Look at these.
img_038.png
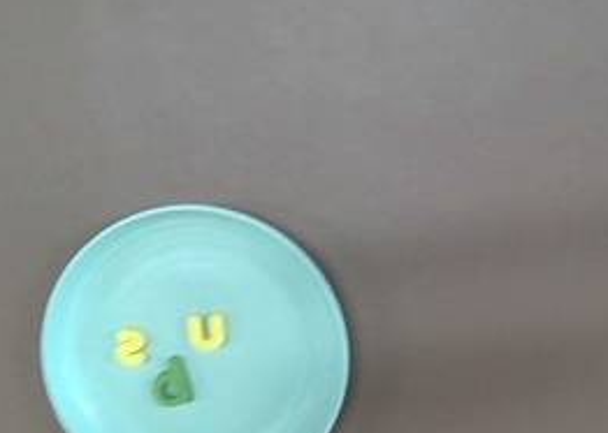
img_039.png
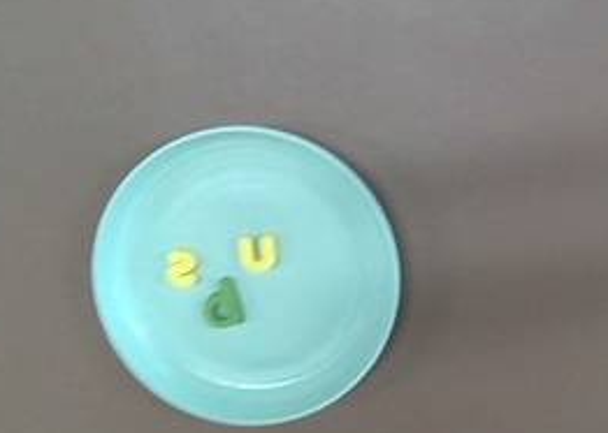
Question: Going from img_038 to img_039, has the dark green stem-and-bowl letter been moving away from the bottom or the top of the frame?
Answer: the bottom

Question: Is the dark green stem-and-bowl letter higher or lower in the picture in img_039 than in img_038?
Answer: higher

